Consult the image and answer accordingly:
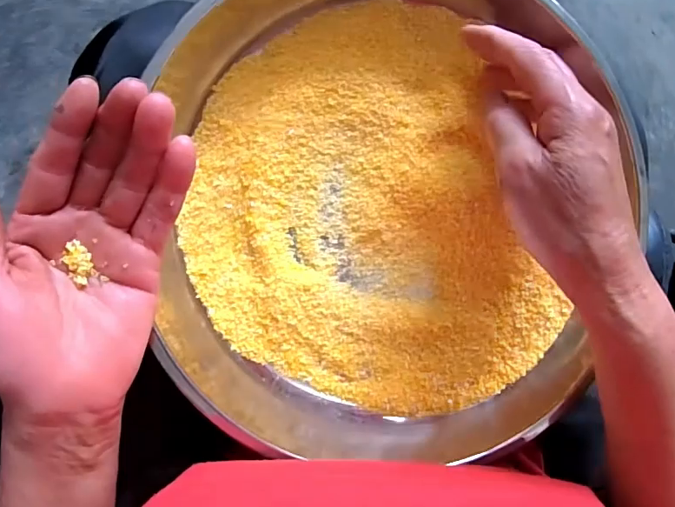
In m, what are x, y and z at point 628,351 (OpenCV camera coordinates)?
(0.127, 0.037, 0.204)

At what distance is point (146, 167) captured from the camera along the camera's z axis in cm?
20.1

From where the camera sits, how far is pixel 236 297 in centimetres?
28.7

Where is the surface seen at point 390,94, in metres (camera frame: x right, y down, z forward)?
(0.030, -0.089, 0.288)

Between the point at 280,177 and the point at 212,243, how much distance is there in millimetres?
51

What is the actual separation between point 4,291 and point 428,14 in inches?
10.23

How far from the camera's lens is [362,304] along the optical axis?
30.1 cm

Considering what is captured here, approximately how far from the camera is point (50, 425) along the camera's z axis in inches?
7.64

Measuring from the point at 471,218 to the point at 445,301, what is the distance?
52mm

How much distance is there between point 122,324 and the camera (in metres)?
0.208

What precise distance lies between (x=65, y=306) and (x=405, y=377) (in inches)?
7.62

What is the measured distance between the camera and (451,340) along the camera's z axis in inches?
12.19

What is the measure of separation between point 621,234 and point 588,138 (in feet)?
0.133

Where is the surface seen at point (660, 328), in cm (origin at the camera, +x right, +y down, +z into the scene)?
(14.3, 2.6, 20.3)

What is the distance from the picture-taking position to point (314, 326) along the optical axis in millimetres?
296

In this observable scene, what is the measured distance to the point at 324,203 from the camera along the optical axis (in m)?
0.294

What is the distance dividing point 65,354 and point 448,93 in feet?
0.781

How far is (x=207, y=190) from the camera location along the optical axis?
27.7 cm
